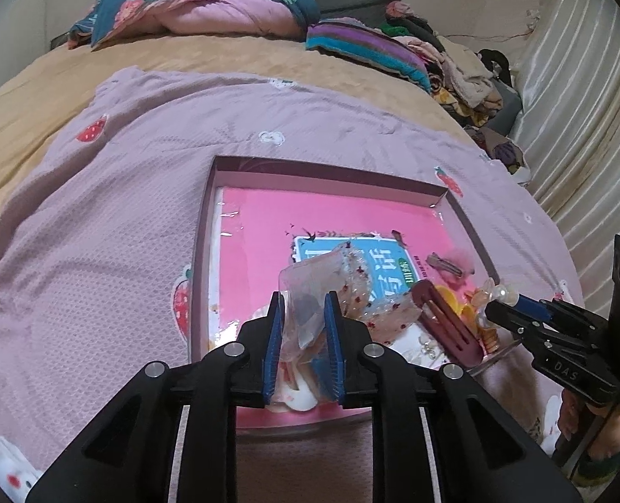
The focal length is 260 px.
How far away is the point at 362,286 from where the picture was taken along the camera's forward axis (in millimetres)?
183

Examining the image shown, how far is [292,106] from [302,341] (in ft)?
1.252

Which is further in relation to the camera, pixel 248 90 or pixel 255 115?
pixel 248 90

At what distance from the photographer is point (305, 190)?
0.897 ft

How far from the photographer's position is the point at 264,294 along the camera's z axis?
19.8cm

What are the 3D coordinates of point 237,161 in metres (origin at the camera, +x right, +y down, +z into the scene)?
(-0.070, -0.085, 0.231)

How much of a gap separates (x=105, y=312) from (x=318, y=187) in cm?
23.6

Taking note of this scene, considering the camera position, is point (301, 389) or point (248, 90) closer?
point (301, 389)

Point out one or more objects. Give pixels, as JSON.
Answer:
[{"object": "clear plastic bag", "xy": [305, 303]}]

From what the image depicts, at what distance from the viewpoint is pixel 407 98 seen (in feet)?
2.322

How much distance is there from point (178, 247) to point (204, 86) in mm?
321

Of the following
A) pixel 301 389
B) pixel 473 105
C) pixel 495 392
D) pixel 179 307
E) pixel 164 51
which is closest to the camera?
pixel 301 389

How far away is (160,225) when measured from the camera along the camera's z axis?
19.3 centimetres

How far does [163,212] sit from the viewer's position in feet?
0.656

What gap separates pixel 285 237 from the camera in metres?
0.234

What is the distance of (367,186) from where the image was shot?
11.37 inches

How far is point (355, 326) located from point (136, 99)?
398 millimetres

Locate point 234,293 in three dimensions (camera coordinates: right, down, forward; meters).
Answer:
(-0.058, 0.032, 0.191)
